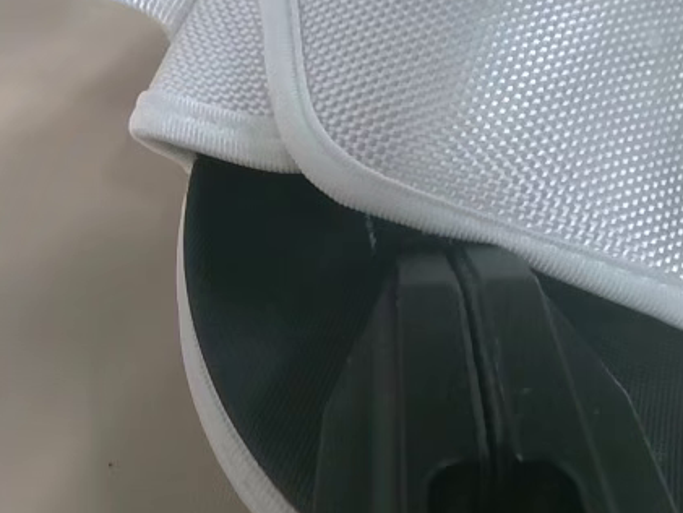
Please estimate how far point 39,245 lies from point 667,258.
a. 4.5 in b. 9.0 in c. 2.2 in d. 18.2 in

a

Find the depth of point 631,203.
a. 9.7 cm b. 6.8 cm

a

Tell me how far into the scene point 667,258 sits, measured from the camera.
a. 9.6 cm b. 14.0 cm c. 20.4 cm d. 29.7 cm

a

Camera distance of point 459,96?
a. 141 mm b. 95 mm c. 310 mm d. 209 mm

b

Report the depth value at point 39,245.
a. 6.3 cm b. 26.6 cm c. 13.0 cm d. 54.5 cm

c

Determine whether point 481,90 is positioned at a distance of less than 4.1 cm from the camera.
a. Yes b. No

b

